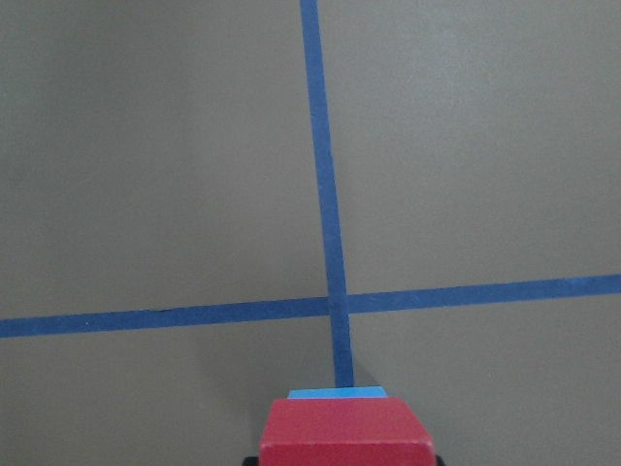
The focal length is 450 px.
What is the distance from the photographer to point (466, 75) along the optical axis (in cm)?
25.5

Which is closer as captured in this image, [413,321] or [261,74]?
[413,321]

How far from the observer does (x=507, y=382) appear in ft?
0.758

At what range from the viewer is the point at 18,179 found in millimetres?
258

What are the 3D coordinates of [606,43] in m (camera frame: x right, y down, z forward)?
(0.168, -0.109, 0.254)

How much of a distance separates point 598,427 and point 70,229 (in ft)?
0.980

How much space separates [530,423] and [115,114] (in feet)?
0.921

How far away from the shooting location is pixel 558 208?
0.795 ft

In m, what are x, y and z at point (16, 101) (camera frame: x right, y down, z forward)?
(-0.174, -0.079, 0.264)

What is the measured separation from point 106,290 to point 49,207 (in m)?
0.059

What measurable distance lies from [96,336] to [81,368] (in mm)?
18

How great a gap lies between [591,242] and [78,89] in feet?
0.985

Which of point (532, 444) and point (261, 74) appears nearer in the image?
point (532, 444)

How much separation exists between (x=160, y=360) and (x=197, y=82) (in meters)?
0.158

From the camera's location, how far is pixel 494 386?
0.758 ft

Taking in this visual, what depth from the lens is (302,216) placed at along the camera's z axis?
0.248 metres

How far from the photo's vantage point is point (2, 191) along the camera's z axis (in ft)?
0.843

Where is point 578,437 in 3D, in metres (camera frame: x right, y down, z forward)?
(0.135, 0.102, 0.226)

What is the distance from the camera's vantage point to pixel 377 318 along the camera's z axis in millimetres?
238

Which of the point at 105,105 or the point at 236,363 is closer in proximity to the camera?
the point at 236,363

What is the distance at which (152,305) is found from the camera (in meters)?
0.244
